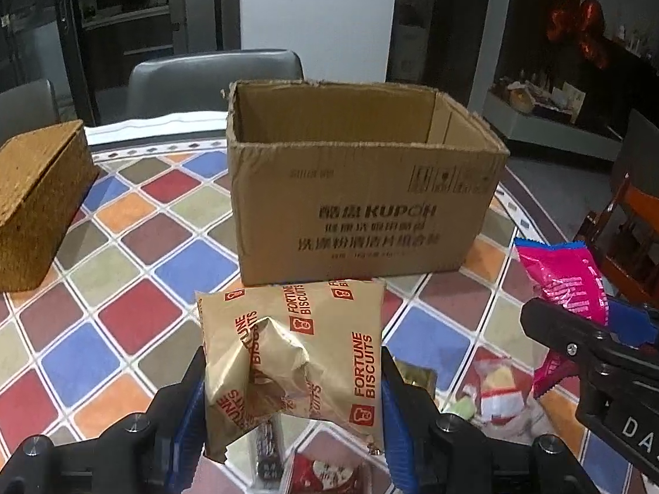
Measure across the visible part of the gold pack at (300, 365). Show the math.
Physical span ≈ 4.8 cm
Edges: (206, 372), (380, 360)
Span in pixels = √((380 − 206)² + (372 − 360)²) = 174 px
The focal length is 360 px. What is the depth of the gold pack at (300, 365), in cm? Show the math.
Depth = focal length × physical span / span in pixels = 360 × 4.8 / 174 = 9.9 cm
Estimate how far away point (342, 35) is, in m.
1.177
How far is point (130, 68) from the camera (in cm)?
275.9
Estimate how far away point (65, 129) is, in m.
0.411
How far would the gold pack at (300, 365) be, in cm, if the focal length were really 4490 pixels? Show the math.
Depth = focal length × physical span / span in pixels = 4490 × 4.8 / 174 = 123.9 cm
